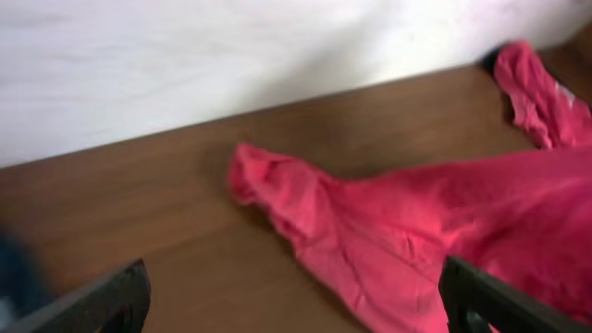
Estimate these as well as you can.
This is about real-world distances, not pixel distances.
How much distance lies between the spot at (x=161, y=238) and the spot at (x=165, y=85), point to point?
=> Roughly 6.7 in
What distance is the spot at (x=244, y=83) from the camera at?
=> Roughly 15.3 in
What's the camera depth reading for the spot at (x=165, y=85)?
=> Roughly 13.2 in
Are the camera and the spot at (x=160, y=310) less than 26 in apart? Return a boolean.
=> True
